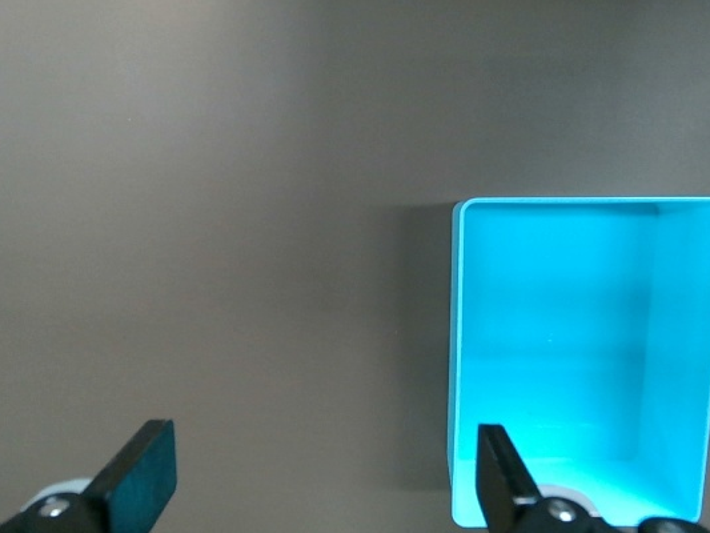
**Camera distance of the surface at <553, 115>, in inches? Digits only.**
20.8

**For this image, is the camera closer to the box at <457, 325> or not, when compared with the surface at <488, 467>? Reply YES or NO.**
NO

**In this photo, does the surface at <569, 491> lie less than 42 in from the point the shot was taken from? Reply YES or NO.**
YES

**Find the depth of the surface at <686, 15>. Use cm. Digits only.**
50.8

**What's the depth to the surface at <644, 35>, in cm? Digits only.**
51.2

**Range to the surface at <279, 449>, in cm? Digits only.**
60.3

